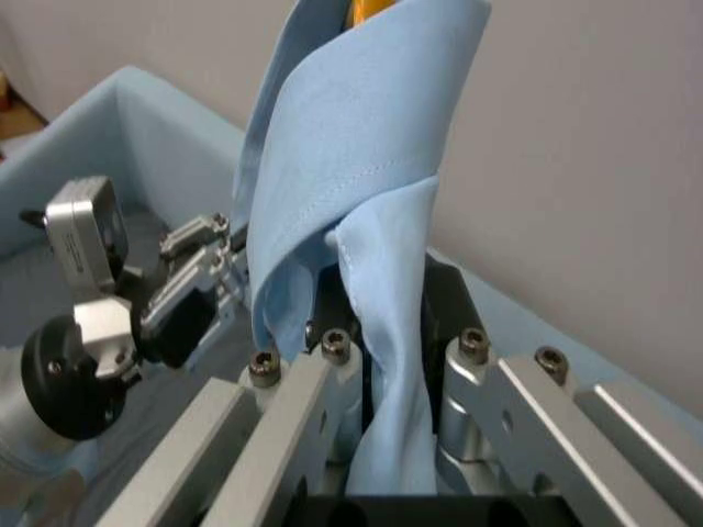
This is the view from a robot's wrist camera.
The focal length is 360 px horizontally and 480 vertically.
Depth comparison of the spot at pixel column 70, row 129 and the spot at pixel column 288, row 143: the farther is the spot at pixel column 70, row 129.
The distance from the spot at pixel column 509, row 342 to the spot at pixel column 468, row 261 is 14.5 cm.
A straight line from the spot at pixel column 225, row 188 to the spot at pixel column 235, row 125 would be 13.2 cm long.
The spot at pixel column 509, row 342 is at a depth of 64.7 cm.
